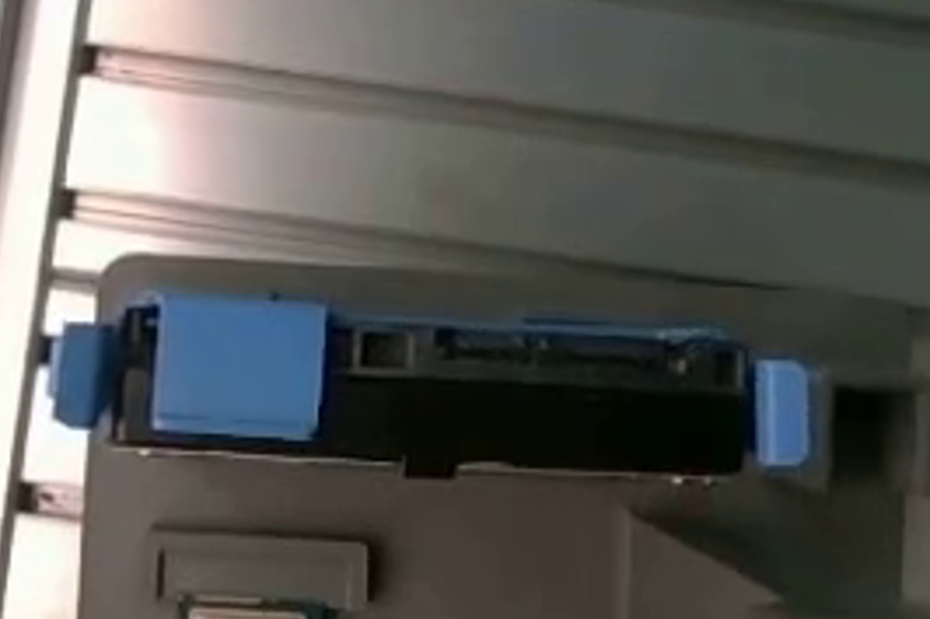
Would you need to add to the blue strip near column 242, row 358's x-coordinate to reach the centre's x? Yes
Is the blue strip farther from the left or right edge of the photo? Right
